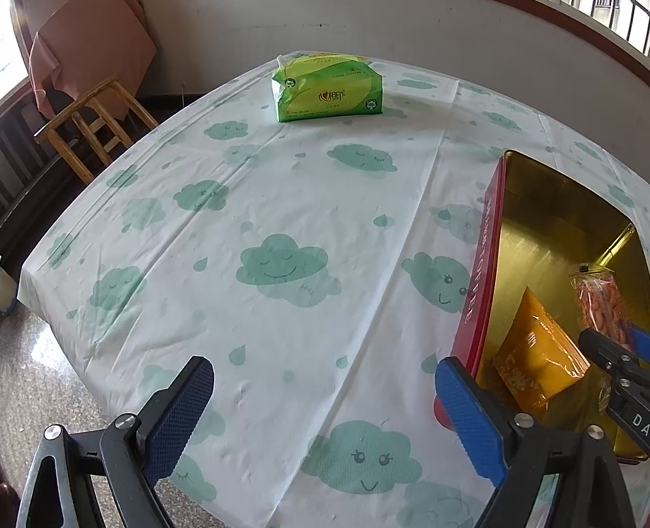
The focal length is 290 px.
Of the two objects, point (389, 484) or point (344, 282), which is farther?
point (344, 282)

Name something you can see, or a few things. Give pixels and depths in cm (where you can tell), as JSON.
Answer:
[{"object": "peanut packet", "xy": [598, 298]}, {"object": "orange packet", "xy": [536, 355], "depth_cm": 12.5}, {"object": "tin", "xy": [484, 260]}]

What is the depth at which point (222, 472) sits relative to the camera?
13.2 cm

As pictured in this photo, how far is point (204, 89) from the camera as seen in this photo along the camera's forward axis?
1537 mm

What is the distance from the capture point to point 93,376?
162mm

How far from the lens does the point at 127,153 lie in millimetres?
343

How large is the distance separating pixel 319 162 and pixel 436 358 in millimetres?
211

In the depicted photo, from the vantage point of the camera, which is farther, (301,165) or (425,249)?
(301,165)

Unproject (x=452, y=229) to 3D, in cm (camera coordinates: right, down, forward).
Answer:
(10.6, -3.0, 22.7)

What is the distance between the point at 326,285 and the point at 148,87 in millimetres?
2464

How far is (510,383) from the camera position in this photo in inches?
5.58

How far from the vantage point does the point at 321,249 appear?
0.721 ft

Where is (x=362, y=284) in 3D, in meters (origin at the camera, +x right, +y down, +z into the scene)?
(0.026, 0.014, 0.201)

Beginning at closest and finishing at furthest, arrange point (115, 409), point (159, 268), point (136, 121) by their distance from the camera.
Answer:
point (115, 409) → point (159, 268) → point (136, 121)

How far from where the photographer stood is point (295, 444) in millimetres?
143

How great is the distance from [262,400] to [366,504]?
88 millimetres

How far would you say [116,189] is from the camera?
292 millimetres

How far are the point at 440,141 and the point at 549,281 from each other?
20.0cm
